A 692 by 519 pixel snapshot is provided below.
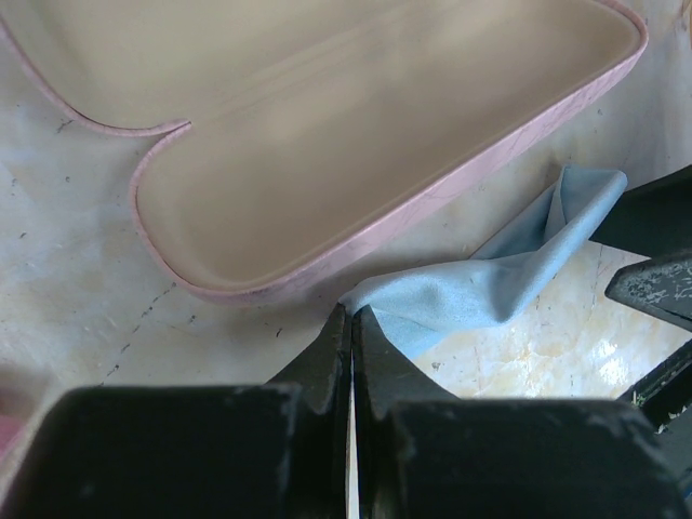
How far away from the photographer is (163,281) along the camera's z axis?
0.126m

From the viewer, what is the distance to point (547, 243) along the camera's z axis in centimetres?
16.5

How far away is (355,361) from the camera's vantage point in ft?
0.316

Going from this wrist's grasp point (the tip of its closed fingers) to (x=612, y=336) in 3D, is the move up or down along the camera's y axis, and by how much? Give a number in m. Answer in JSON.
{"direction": "down", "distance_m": 0.022}

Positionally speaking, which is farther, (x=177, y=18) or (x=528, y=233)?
(x=528, y=233)

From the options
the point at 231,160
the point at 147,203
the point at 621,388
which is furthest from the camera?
the point at 621,388

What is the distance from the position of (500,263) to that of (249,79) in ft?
0.376

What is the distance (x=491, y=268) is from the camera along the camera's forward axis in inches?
6.36

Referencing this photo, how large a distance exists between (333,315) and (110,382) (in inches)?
2.72

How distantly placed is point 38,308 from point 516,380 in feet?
0.620

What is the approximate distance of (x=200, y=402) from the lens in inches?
1.33

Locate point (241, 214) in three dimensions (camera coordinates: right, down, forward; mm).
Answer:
(-34, -14, 131)

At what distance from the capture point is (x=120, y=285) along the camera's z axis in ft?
0.399

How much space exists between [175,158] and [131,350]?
5.9 cm

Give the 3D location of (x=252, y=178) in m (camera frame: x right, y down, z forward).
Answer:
(-0.031, -0.025, 0.131)

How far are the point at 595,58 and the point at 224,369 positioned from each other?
6.08 inches

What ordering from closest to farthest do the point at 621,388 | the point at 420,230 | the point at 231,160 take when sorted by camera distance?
the point at 231,160 < the point at 420,230 < the point at 621,388

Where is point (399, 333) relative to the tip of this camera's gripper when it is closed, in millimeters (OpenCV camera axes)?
(17, 8, 6)

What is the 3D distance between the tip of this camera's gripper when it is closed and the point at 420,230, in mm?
42

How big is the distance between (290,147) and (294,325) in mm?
60

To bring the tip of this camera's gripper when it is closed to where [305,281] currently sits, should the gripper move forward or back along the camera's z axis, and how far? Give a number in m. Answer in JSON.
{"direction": "back", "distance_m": 0.058}

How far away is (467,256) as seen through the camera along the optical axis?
0.571 ft

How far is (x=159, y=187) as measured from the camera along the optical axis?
115mm

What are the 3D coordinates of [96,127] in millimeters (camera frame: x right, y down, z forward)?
(-61, -32, 101)

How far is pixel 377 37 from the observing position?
0.142 m

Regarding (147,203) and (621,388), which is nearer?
(147,203)

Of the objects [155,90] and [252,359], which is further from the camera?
[252,359]
